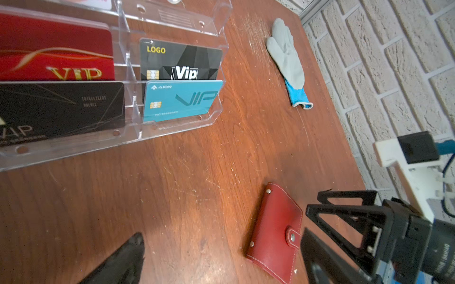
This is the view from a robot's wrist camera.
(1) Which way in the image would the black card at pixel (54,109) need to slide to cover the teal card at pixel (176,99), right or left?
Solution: right
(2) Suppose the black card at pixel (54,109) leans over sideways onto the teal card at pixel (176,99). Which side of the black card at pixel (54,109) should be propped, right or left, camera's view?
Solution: right
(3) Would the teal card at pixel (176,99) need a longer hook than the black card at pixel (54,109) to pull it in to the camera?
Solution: yes
